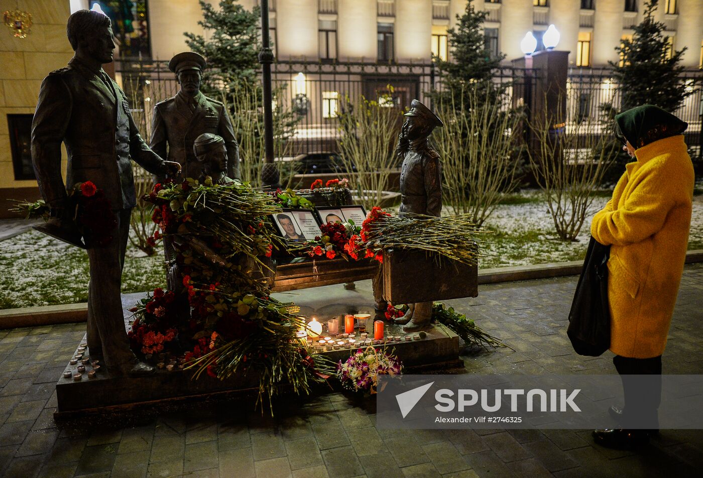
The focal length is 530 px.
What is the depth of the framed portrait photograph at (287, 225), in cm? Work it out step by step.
Edges: (280, 212), (295, 239)
Real span ≈ 28.3 cm
Span in the image = sqrt((295 - 280)^2 + (239 - 212)^2) = 31 px
Depth = focal length * real span / span in the image = 530 * 28.3 / 31 = 483.8 cm
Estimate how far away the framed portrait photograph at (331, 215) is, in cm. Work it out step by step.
Edges: (318, 215), (343, 215)
Real span ≈ 25.3 cm
Span in the image = 343 - 318 = 25 px
Depth = focal length * real span / span in the image = 530 * 25.3 / 25 = 536.4 cm
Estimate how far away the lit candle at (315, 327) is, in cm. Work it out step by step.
Edges: (314, 317), (314, 338)
Real span ≈ 18.4 cm
Span in the image = 338 - 317 = 21 px
Depth = focal length * real span / span in the image = 530 * 18.4 / 21 = 464.4 cm
